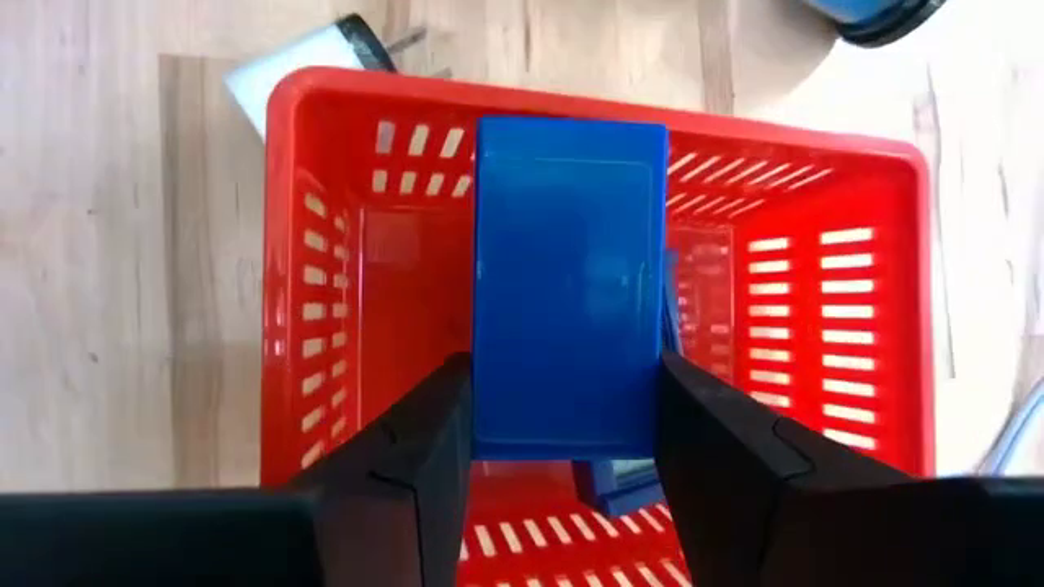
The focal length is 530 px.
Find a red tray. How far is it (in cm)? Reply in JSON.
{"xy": [327, 245], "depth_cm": 11.3}
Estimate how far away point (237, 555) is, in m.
0.034
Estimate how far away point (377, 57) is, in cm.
12.1
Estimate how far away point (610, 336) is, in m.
0.098
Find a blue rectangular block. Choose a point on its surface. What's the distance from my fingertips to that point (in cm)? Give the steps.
Where the fingertips would meet: pixel (570, 380), depth ≈ 10.9 cm
Blue rectangular block: pixel (568, 245), depth ≈ 9.8 cm
Forward = object depth − fingertip depth = 9.8 − 10.9 = -1.1 cm
Right of the fingertips ≈ -0.2 cm
Down from the fingertips ≈ -2.7 cm
Distance = √(forward² + right² + down²) = √((-1.1)² + (-0.2)² + (-2.7)²) = 2.9 cm
